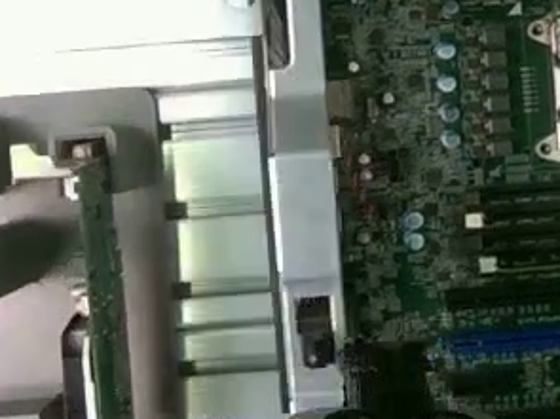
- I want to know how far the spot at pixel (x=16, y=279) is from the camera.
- about 13.8 inches
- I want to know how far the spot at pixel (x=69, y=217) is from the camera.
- about 14.8 inches
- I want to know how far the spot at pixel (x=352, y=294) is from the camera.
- about 14.1 inches
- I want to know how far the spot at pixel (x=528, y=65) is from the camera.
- about 13.3 inches
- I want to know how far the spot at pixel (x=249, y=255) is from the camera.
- about 14.7 inches
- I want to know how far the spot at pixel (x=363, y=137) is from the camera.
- about 13.6 inches
